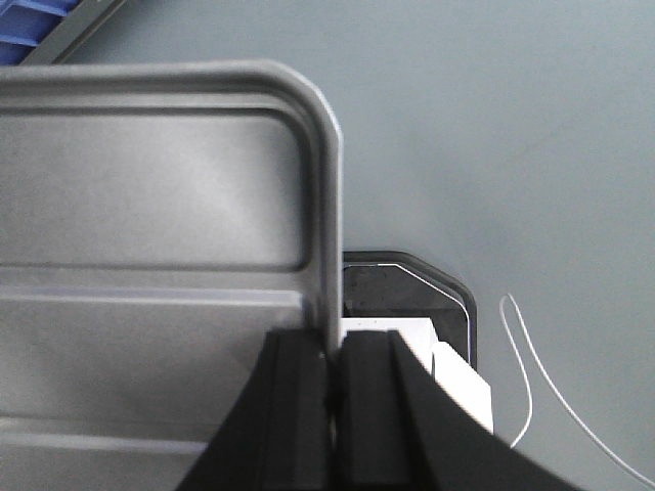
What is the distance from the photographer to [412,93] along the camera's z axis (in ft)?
2.965

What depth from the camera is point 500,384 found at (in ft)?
3.948

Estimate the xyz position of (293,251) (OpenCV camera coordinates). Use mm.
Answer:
(-8, 6, 123)

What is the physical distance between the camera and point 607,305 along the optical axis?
1.013 meters

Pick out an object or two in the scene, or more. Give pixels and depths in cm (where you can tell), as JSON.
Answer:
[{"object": "tray", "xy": [155, 184], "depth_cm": 12.3}, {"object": "loose white cable", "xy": [530, 381]}]

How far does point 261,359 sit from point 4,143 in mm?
78

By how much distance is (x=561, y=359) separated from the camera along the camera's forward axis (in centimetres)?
116.0

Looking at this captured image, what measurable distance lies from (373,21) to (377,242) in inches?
18.40

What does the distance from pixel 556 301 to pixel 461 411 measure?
114.3 centimetres

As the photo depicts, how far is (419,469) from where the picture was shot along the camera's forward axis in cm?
7.3

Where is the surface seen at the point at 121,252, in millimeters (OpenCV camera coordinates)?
(-53, 6, 130)

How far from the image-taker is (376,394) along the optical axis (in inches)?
3.67

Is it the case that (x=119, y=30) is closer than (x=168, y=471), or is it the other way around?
(x=168, y=471)

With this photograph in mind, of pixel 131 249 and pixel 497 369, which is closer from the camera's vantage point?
pixel 131 249

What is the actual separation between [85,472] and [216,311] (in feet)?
0.218

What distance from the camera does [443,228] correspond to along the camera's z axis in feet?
3.489

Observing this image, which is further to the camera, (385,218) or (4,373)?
(385,218)

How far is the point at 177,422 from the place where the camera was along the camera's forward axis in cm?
13.9
